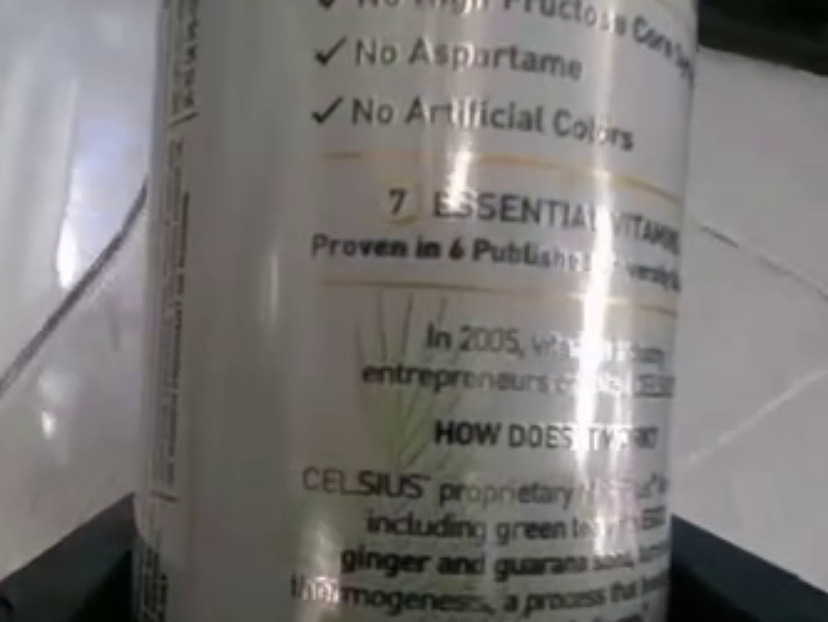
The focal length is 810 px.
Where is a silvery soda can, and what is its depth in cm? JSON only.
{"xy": [431, 381], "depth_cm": 6.3}
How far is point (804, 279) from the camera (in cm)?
38.0
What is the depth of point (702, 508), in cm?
28.8
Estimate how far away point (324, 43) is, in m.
0.07
